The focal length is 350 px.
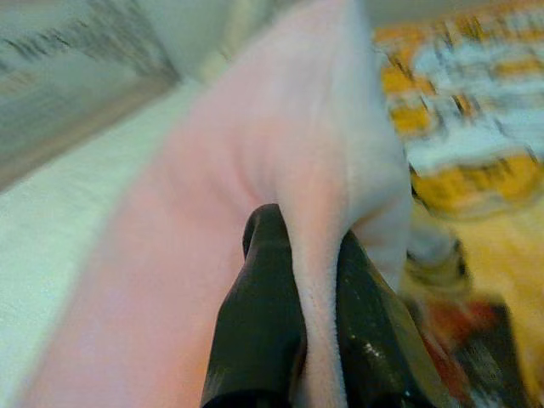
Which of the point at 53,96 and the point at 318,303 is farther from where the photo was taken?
the point at 53,96

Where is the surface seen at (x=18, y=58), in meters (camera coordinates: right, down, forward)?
(-0.666, -0.381, 0.909)

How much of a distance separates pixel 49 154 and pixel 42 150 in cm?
2.0

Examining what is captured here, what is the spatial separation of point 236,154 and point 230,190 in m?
0.014

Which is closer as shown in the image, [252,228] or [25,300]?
[252,228]

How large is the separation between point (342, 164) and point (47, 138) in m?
1.086

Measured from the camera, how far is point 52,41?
3.220 feet

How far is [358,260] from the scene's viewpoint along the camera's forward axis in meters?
0.065

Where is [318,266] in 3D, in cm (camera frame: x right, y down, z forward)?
(0.9, 1.2, 6.3)

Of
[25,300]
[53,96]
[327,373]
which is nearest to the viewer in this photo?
[327,373]

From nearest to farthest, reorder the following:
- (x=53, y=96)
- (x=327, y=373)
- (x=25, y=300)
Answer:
(x=327, y=373)
(x=25, y=300)
(x=53, y=96)

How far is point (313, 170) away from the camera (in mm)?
79

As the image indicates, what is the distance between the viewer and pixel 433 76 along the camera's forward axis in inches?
28.81

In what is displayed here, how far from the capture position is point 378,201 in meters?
0.084

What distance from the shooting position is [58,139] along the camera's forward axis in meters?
0.968

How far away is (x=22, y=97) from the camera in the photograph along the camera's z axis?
2.986 ft

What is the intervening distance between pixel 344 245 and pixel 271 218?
1.6 cm

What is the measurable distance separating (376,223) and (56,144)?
1.085 metres

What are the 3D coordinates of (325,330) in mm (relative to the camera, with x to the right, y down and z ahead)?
(9, 21, 58)

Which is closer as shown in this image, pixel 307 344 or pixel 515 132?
pixel 307 344

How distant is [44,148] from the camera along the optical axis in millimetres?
936

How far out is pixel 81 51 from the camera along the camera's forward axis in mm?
1055

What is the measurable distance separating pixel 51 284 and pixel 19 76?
0.722 metres
